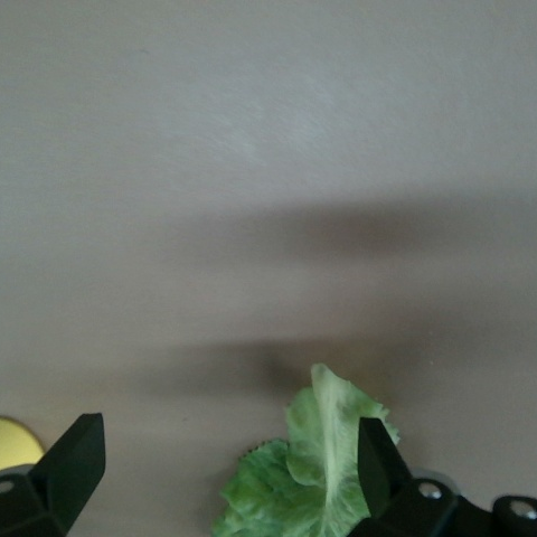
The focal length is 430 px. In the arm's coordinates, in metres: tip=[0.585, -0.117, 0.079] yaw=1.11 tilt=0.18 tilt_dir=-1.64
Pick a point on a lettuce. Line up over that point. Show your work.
Lettuce: pixel (294, 487)
Spot straight below the gripper: (267, 349)
Offset right in the image ≈ 0.017 m
Offset up in the image ≈ -0.083 m
Image right, in the arm's axes = (cos(yaw), sin(yaw)) = (cos(1.11), sin(1.11)) = (0.445, 0.896)
Image up, in the arm's axes = (-sin(yaw), cos(yaw)) = (-0.896, 0.445)
Move = offset right * image right + offset up * image up = 0.017 * (0.445, 0.896) + (-0.083) * (-0.896, 0.445) = (0.082, -0.022) m
Goal = tip + move = (0.585, -0.117) + (0.082, -0.022) = (0.667, -0.139) m
Length of the move = sqrt(0.082^2 + (-0.022)^2) = 0.085 m
Lined up before moving (within 0.02 m)? 0.085 >= 0.02, so no
